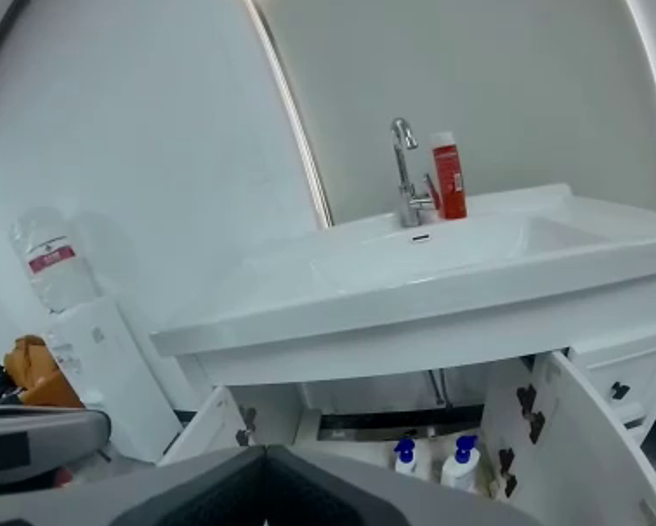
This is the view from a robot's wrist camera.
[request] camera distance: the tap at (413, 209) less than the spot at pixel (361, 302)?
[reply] no
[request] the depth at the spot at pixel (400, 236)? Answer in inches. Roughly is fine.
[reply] Looks like 27 in.
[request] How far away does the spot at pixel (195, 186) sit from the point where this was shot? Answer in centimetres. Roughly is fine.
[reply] About 82 cm.
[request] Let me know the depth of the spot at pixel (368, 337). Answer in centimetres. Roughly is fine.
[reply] I'd estimate 34 cm.
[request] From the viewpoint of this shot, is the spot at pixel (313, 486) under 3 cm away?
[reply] no
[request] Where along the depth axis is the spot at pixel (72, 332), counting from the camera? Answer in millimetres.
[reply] The camera is 708 mm from the spot at pixel (72, 332).
